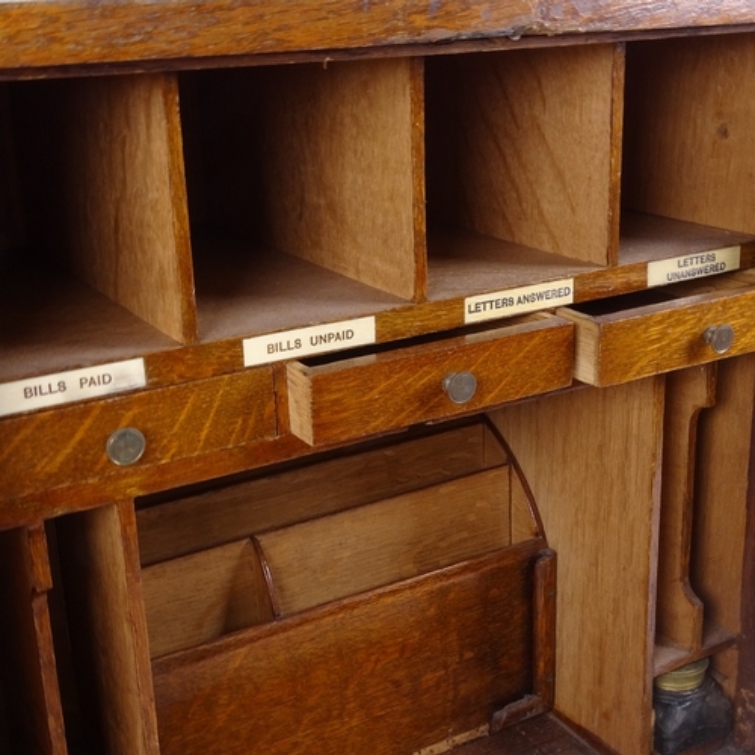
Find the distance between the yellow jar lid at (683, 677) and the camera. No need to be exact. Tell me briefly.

Depth: 35 inches.

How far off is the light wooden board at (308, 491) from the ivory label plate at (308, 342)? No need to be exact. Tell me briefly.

The distance is about 7 inches.

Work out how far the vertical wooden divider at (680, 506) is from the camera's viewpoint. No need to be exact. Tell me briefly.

33 inches.

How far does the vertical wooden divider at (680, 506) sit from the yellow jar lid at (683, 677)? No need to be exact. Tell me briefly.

My estimate is 4 inches.

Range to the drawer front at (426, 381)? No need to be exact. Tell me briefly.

That's 27 inches.

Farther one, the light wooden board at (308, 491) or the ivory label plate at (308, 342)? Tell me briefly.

The light wooden board sits farther back.

